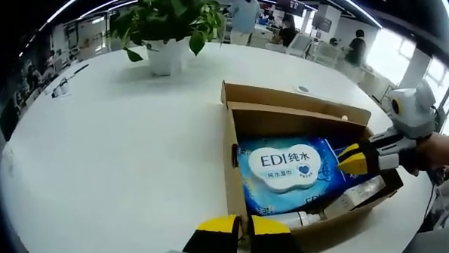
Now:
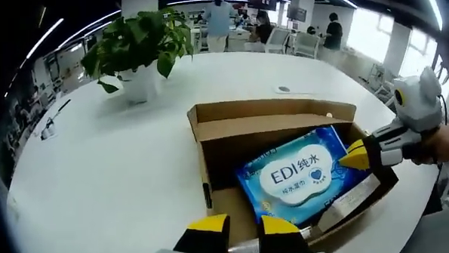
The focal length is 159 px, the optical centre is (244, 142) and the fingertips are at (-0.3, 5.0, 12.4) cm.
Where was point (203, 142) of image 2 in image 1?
[234, 110]
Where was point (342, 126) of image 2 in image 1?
[355, 129]
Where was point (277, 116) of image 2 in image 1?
[297, 110]
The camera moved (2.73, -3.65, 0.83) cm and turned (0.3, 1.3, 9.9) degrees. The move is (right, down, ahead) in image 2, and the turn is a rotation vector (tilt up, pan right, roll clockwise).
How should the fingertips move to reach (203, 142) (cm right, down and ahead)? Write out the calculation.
Match in image 1: (234, 110)
Lens distortion: small
Without the rotation = (234, 110) rotated by (-0.3, -1.3, -9.9) degrees = (225, 113)
Shift in y = 113 - 142 = -29 px
Pixels from centre = 113 - 142 = -29 px
Depth = (focal length * move down - pixels from centre * move ahead) / shift = (159 * (-3.65) - (-29) * 0.83) / (-29) = (-580.35 - (-24.07)) / (-29) = -556.28 / (-29) = 19.2 cm
Right of the camera ≈ -5.1 cm
Down from the camera ≈ -0.1 cm
Offset = (right, down, depth) - fingertips = (-5.1, -0.1, 19.2) - (-0.3, 5.0, 12.4) = (-4.8, -5.1, 6.8) cm
Would the fingertips close on that exact spot? no
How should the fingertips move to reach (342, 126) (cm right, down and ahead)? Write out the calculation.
Match in image 1: (355, 129)
Lens distortion: too large to triangulate
Estimated depth ≈ 26.5 cm
Right of the camera ≈ 18.8 cm
Down from the camera ≈ -3.2 cm
Offset = (right, down, depth) - fingertips = (18.8, -3.2, 26.5) - (-0.3, 5.0, 12.4) = (19.1, -8.2, 14.1) cm
Would the fingertips close on that exact spot? no
